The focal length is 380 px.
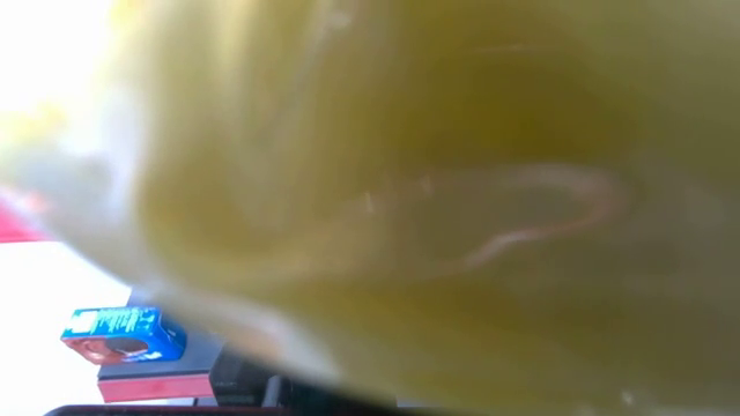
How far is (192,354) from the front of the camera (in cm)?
62.0
